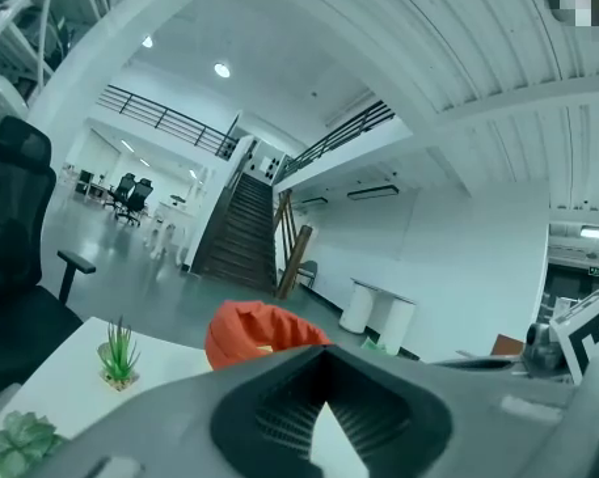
Tell me the distance from the camera to pixel [333, 364].
0.1m
Which is closer to the camera if you compare pixel [264, 263] and pixel [265, 219]?
Pixel [264, 263]
Distance between pixel [344, 270] and pixel [452, 204] please
2.1m
How far away from the viewer does pixel [201, 317] sit?
1.6m
How far does pixel [452, 204] lie from the point of view of this shot?
2.2m
